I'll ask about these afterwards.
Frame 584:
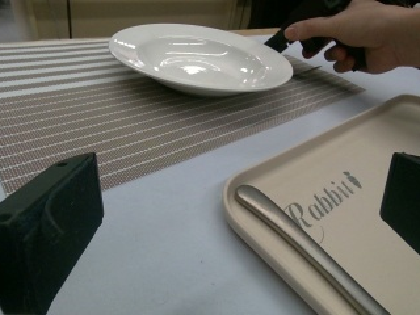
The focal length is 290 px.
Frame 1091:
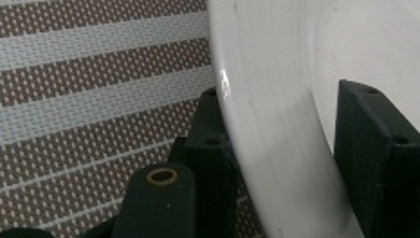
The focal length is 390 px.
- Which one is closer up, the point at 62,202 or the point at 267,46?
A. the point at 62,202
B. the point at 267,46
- B. the point at 267,46
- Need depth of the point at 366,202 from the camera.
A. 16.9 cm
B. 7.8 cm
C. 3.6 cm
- B. 7.8 cm
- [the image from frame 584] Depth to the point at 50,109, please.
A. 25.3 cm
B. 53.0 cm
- A. 25.3 cm
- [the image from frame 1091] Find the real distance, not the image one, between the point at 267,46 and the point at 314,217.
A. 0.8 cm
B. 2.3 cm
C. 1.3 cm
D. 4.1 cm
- D. 4.1 cm
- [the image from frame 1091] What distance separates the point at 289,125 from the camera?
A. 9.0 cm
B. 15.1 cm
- A. 9.0 cm
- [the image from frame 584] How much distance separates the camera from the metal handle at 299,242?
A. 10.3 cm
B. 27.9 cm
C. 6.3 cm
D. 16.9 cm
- D. 16.9 cm
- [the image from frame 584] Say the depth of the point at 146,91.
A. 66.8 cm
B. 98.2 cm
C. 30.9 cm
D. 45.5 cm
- C. 30.9 cm
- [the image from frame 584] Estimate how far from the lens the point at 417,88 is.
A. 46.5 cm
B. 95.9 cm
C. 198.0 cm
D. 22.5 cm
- A. 46.5 cm
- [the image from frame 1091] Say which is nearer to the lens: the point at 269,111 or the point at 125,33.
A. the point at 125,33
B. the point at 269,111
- B. the point at 269,111
